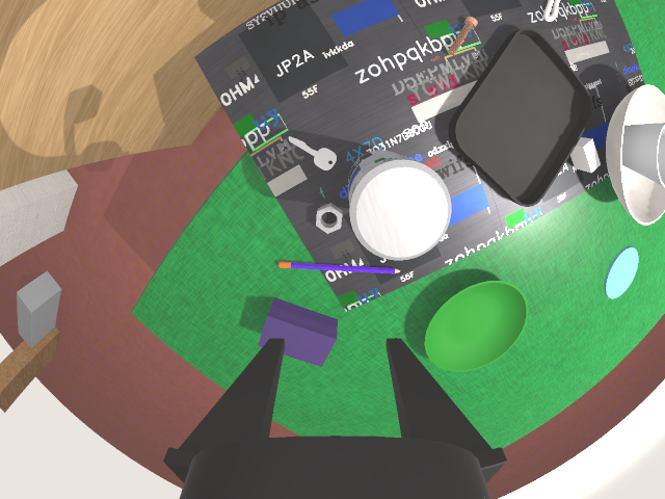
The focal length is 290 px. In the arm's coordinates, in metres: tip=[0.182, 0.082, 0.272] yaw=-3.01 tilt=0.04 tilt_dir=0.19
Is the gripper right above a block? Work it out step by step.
Block: at (300, 332)
Where the gripper would land: (341, 220)
Offset right in the picture ~ -0.044 m
Offset up in the picture ~ -0.119 m
Picture right, in the arm's axes = (cos(yaw), sin(yaw)) = (cos(-3.01), sin(-3.01)) = (-0.991, -0.131)
Picture up, in the arm's axes = (-sin(yaw), cos(yaw)) = (0.131, -0.991)
Move = offset right * picture right + offset up * picture up = -0.044 * (-0.991, -0.131) + (-0.119) * (0.131, -0.991) = (0.028, 0.124) m
Goal = tip + move = (0.182, 0.082) + (0.028, 0.124) = (0.210, 0.206) m
Length of the move = sqrt(0.028**2 + 0.124**2) = 0.127 m
Lined up (within 0.02 m)? 0.127 >= 0.02, so no
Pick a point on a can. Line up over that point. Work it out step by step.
Can: at (397, 205)
Where the gripper would land: (341, 220)
Offset right in the picture ~ 0.036 m
Offset up in the picture ~ 0.048 m
Picture right, in the arm's axes = (cos(yaw), sin(yaw)) = (cos(-3.01), sin(-3.01)) = (-0.991, -0.131)
Picture up, in the arm's axes = (-sin(yaw), cos(yaw)) = (0.131, -0.991)
Move = offset right * picture right + offset up * picture up = 0.036 * (-0.991, -0.131) + 0.048 * (0.131, -0.991) = (-0.029, -0.052) m
Goal = tip + move = (0.182, 0.082) + (-0.029, -0.052) = (0.153, 0.030) m
Length of the move = sqrt((-0.029)**2 + (-0.052)**2) = 0.060 m
Lined up to begin with (within 0.02 m)? 0.060 >= 0.02, so no
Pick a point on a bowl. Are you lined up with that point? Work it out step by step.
Bowl: at (476, 325)
Where the gripper would land: (341, 220)
Offset right in the picture ~ 0.186 m
Offset up in the picture ~ -0.141 m
Picture right, in the arm's axes = (cos(yaw), sin(yaw)) = (cos(-3.01), sin(-3.01)) = (-0.991, -0.131)
Picture up, in the arm's axes = (-sin(yaw), cos(yaw)) = (0.131, -0.991)
Move = offset right * picture right + offset up * picture up = 0.186 * (-0.991, -0.131) + (-0.141) * (0.131, -0.991) = (-0.203, 0.115) m
Goal = tip + move = (0.182, 0.082) + (-0.203, 0.115) = (-0.021, 0.197) m
Length of the move = sqrt((-0.203)**2 + 0.115**2) = 0.233 m
Lined up (within 0.02 m)? 0.233 >= 0.02, so no
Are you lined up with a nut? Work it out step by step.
Nut: at (325, 225)
Where the gripper would land: (341, 220)
Offset right in the picture ~ -0.017 m
Offset up in the picture ~ -0.003 m
Picture right, in the arm's axes = (cos(yaw), sin(yaw)) = (cos(-3.01), sin(-3.01)) = (-0.991, -0.131)
Picture up, in the arm's axes = (-sin(yaw), cos(yaw)) = (0.131, -0.991)
Move = offset right * picture right + offset up * picture up = -0.017 * (-0.991, -0.131) + (-0.003) * (0.131, -0.991) = (0.016, 0.005) m
Goal = tip + move = (0.182, 0.082) + (0.016, 0.005) = (0.198, 0.087) m
Length of the move = sqrt(0.016**2 + 0.005**2) = 0.017 m
Lined up (within 0.02 m)? 0.017 < 0.02, so yes
